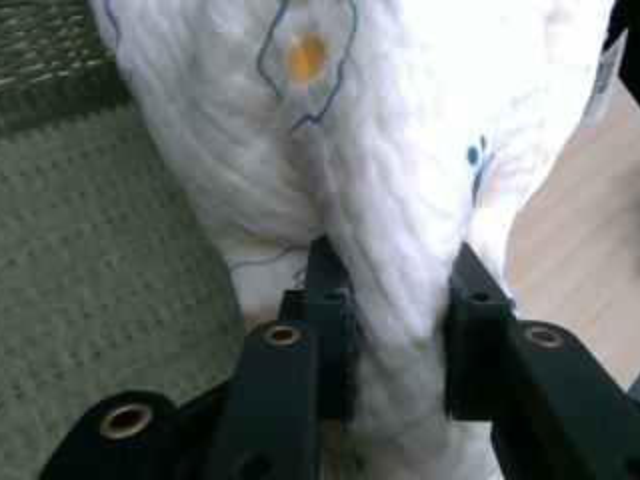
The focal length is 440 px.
the spot at 315,137 distance from lens (centimetres) = 8.4
the spot at 327,209 distance from lens (centimetres) = 8.7
the spot at 189,347 distance from lens (centimetres) = 29.2
the spot at 85,347 distance from lens (centimetres) = 27.5
the spot at 97,359 distance from lens (centimetres) = 27.5
the spot at 153,259 distance from lens (centimetres) = 30.2
camera depth of the spot at 515,171 (centimetres) = 10.5
